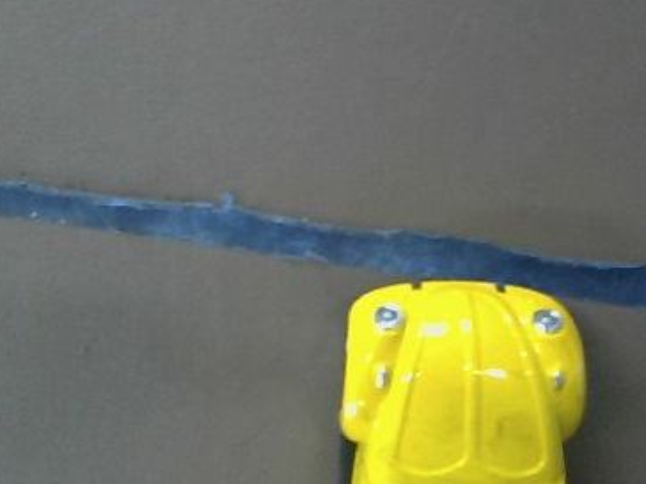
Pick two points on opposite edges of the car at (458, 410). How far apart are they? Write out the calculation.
Real span ≈ 4.7 cm
Endpoints: (341, 410), (582, 410)
Span in pixels = 582 - 341 = 241 px
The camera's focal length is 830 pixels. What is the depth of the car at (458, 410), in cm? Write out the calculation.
Depth = focal length · real span / span in pixels = 830 · 4.7 / 241 = 16.2 cm
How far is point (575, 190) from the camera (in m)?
0.181
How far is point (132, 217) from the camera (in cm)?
17.9
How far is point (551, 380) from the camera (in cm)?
16.0
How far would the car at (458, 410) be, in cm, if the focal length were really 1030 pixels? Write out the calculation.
Depth = focal length · real span / span in pixels = 1030 · 4.7 / 241 = 20.1 cm
